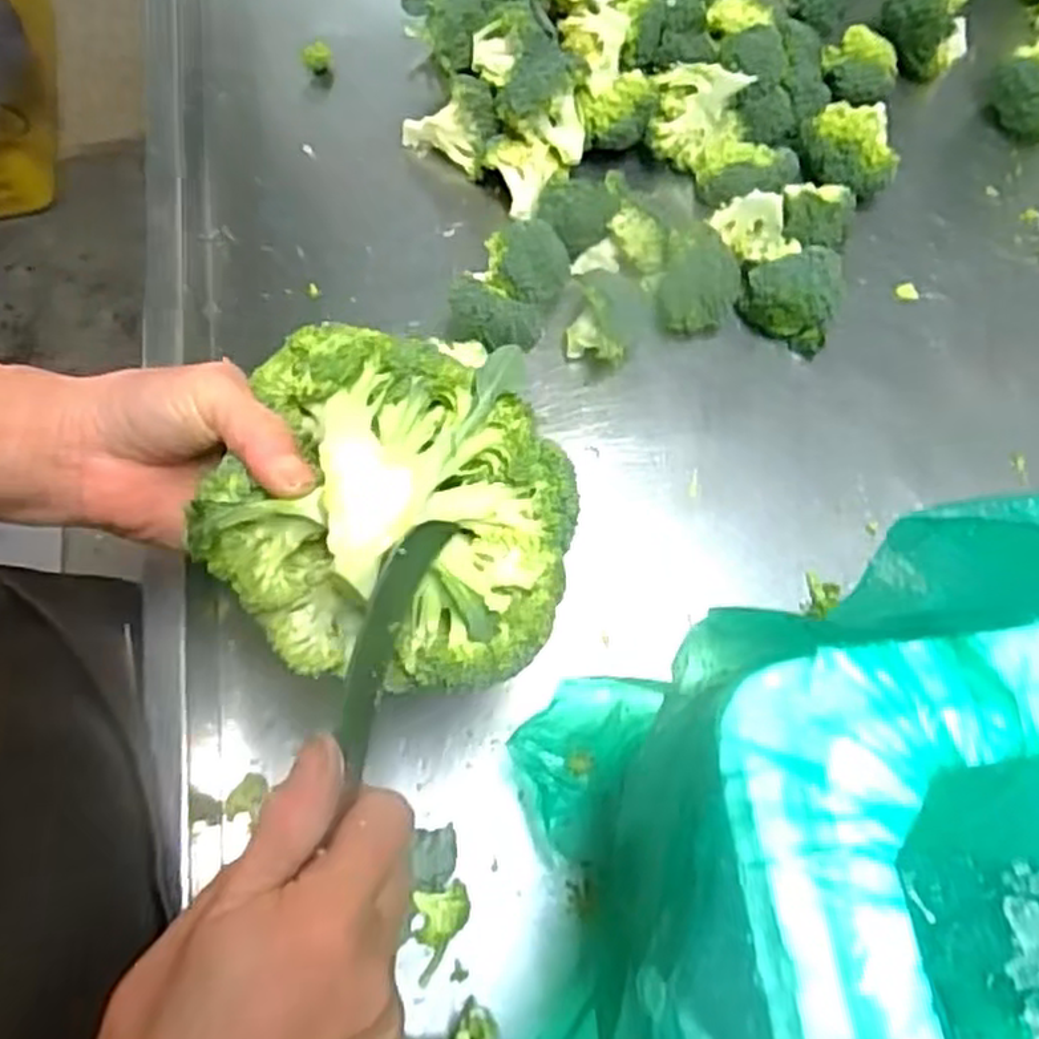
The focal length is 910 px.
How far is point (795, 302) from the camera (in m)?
0.504
